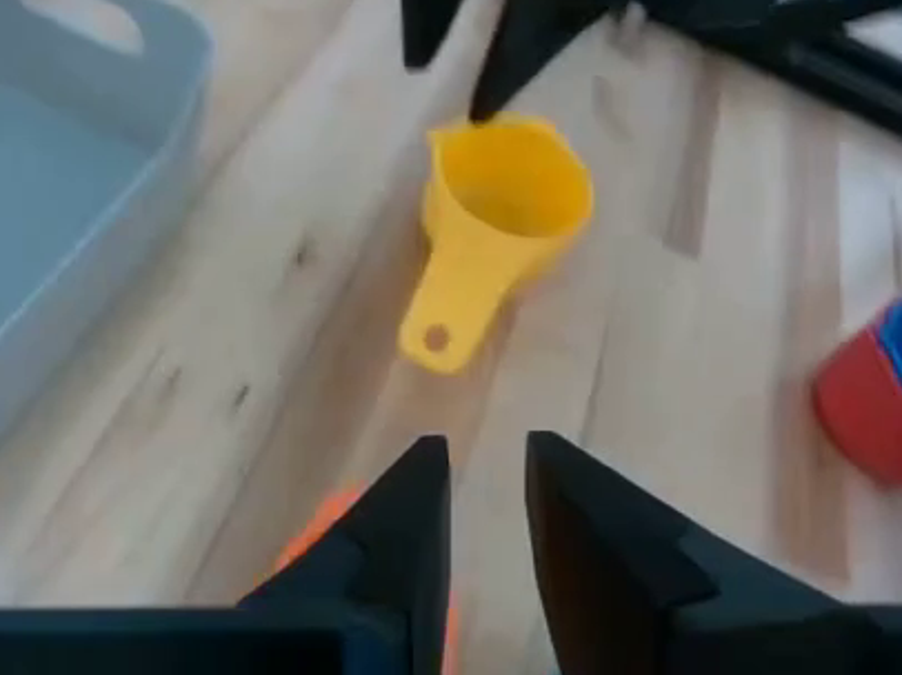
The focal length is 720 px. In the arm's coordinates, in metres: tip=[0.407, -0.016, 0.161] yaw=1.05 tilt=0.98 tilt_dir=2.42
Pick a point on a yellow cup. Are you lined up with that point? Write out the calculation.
Yellow cup: pixel (509, 192)
Where the gripper would land if it went straight down: (313, 667)
Error right in the image ≈ 0.077 m
Error up in the image ≈ 0.220 m
Image right, in the arm's axes = (cos(yaw), sin(yaw)) = (cos(1.05), sin(1.05)) = (0.498, 0.867)
Image up, in the arm's axes = (-sin(yaw), cos(yaw)) = (-0.867, 0.498)
Move = error right × image right + error up × image up = 0.077 × (0.498, 0.867) + 0.220 × (-0.867, 0.498) = (-0.152, 0.176) m
Goal = tip + move = (0.407, -0.016) + (-0.152, 0.176) = (0.255, 0.160) m
Length of the move = √((-0.152)² + 0.176²) = 0.233 m
Lined up (within 0.02 m)? 0.233 ≥ 0.02, so no
